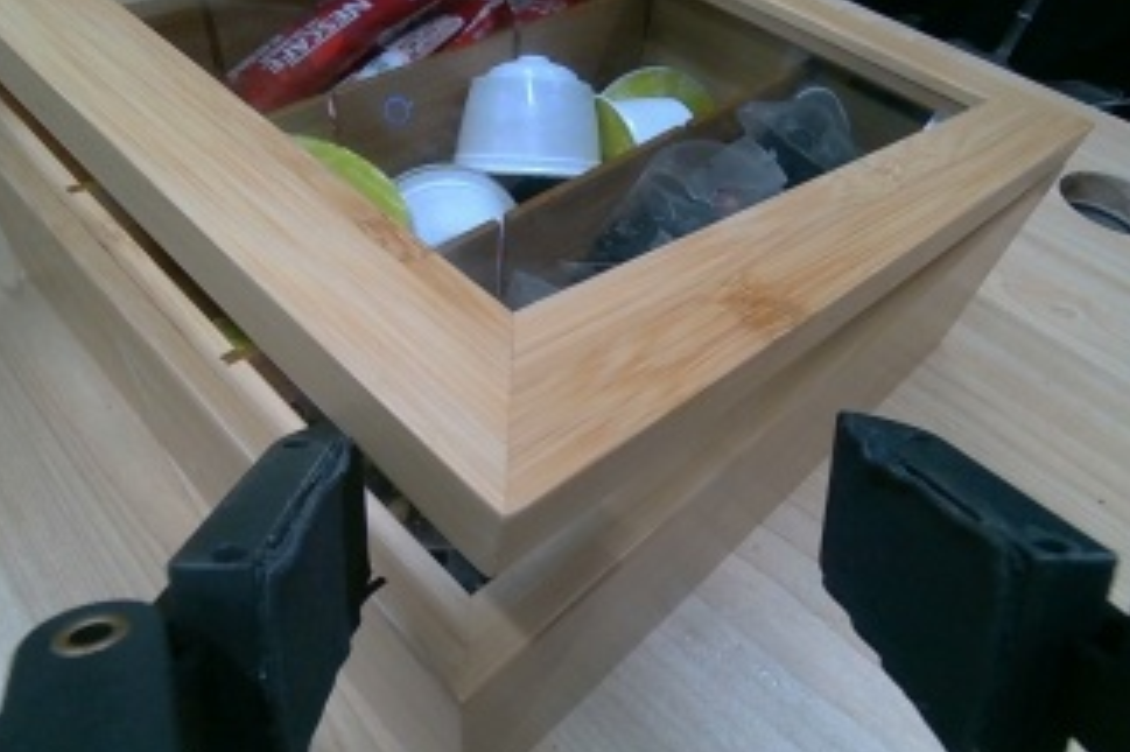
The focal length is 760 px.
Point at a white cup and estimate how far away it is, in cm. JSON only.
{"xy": [530, 124], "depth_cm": 22.0}
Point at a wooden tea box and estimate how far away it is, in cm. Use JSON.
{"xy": [589, 424], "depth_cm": 8.8}
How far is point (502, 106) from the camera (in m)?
0.22
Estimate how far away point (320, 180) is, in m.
0.12
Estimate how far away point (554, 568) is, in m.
0.12
